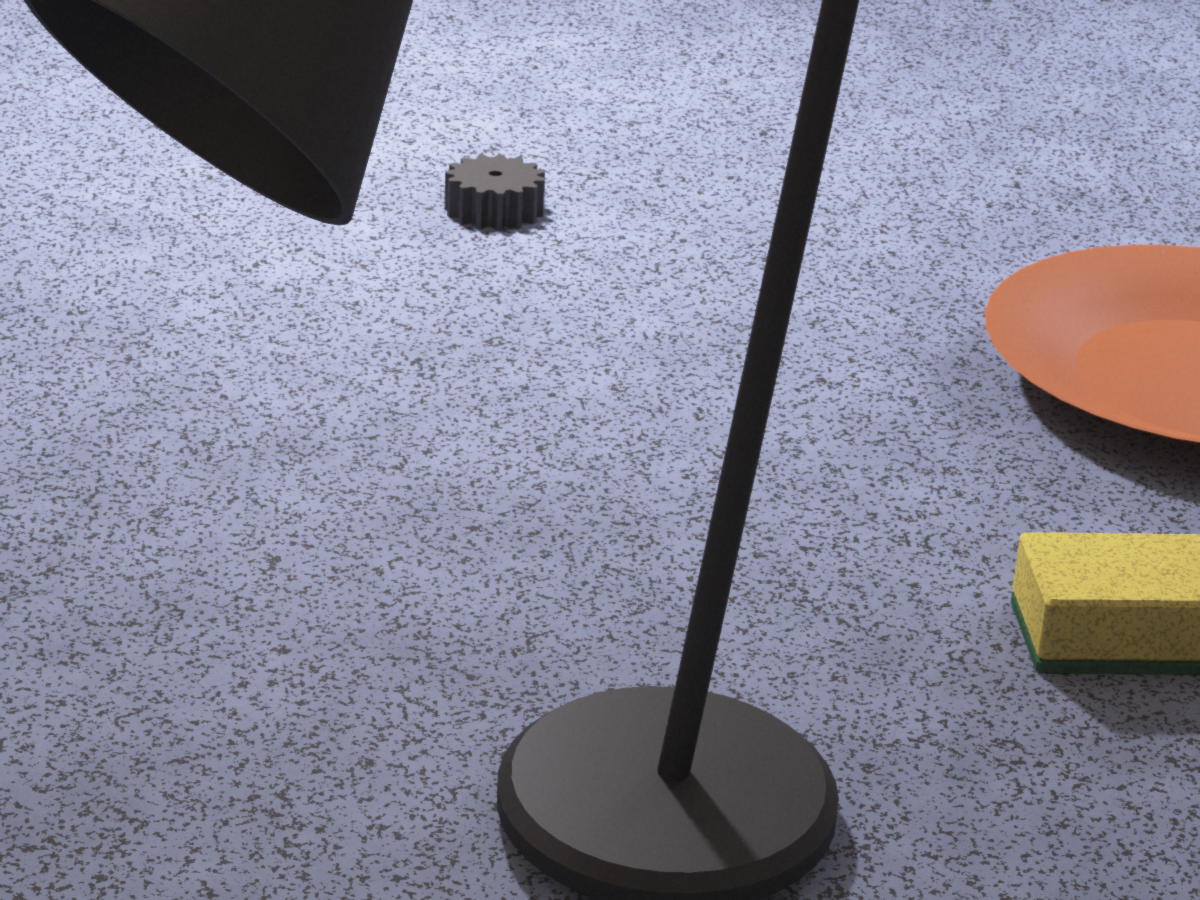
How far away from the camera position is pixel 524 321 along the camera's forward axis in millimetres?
1334

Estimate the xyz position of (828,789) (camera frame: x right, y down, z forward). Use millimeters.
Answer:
(83, 123, 972)

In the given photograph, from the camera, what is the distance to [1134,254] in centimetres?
138.8

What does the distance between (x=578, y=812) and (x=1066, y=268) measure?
0.534 metres

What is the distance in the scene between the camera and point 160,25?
63.7 centimetres

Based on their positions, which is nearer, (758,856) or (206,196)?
(758,856)

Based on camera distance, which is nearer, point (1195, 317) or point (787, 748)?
point (787, 748)

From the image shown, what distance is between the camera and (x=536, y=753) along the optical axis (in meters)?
0.982

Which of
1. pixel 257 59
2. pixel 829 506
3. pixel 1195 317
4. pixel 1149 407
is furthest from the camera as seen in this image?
pixel 1195 317

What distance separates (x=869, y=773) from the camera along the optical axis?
1.012 m

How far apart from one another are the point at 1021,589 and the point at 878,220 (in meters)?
0.406

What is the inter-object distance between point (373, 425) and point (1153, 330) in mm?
404

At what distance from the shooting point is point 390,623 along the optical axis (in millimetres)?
1086

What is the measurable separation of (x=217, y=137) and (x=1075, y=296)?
0.717 meters

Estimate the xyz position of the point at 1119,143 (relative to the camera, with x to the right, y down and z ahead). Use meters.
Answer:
(0.306, -0.180, 1.581)

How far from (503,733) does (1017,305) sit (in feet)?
1.424

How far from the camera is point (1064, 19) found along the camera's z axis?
1.767 m

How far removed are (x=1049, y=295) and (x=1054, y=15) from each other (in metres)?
0.475

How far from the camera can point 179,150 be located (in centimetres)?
150.2

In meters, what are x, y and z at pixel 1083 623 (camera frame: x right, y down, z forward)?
(0.192, 0.069, 1.066)

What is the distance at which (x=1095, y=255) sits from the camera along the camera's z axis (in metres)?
1.382

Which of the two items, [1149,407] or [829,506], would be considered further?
[1149,407]

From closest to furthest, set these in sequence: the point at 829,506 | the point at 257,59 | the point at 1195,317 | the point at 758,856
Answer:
1. the point at 257,59
2. the point at 758,856
3. the point at 829,506
4. the point at 1195,317
